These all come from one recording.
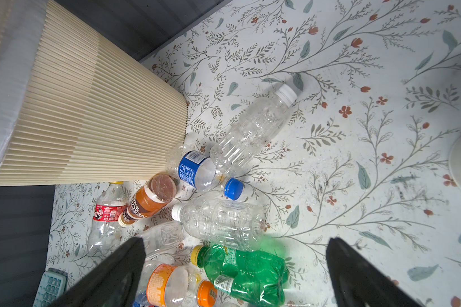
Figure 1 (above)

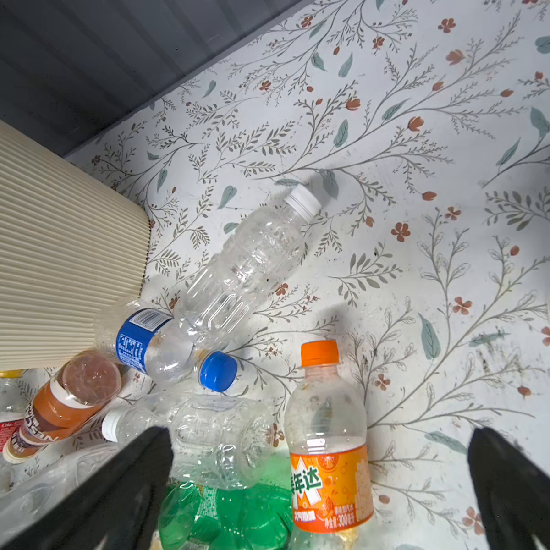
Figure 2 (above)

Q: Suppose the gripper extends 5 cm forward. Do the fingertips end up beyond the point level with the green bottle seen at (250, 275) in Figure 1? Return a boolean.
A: false
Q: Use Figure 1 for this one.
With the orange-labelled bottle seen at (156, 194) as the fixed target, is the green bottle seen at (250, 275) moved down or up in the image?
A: up
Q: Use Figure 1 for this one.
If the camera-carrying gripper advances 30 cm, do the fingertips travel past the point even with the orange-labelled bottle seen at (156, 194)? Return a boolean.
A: true
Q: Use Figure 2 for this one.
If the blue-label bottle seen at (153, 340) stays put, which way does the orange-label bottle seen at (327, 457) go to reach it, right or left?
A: left
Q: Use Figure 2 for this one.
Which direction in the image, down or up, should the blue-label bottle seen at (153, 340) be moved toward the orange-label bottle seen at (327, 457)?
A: down
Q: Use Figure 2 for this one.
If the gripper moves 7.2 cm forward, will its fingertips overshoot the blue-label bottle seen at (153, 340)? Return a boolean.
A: false
